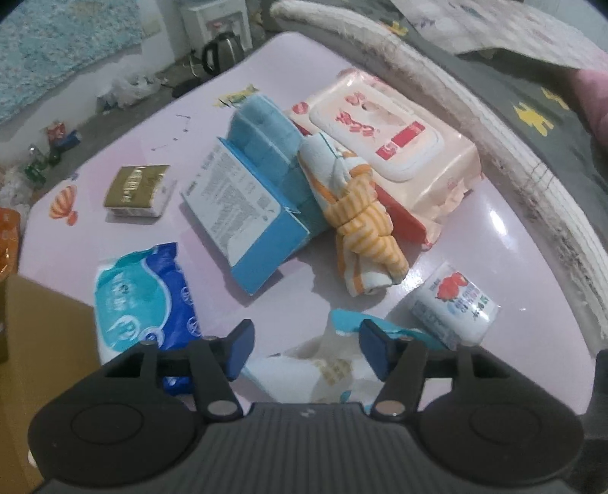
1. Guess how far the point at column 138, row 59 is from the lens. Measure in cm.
About 106.8 centimeters from the camera.
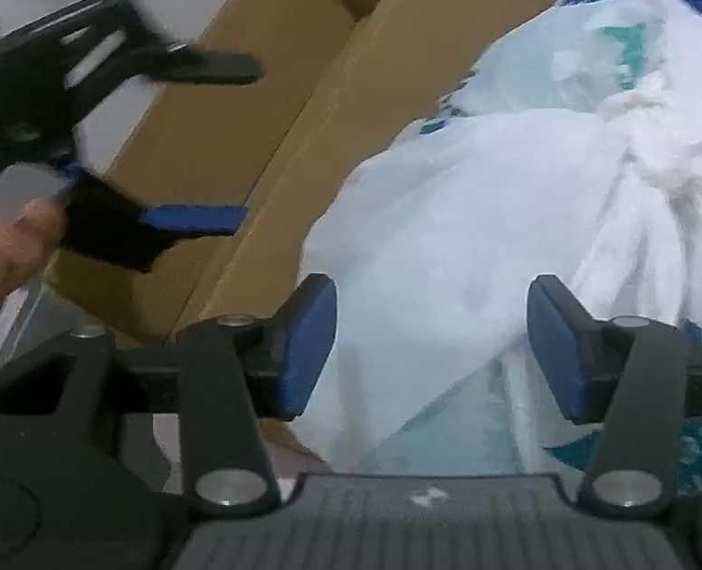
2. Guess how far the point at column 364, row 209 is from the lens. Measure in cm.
About 24.4 centimeters from the camera.
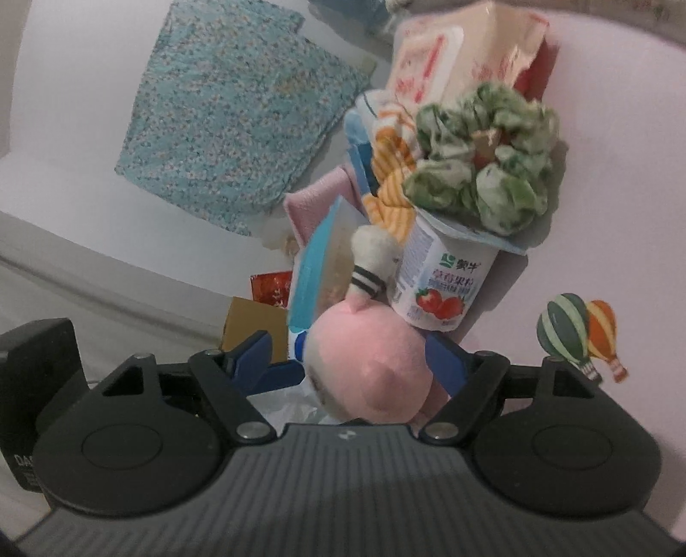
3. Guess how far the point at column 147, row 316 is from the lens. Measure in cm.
About 172.2 centimeters from the camera.
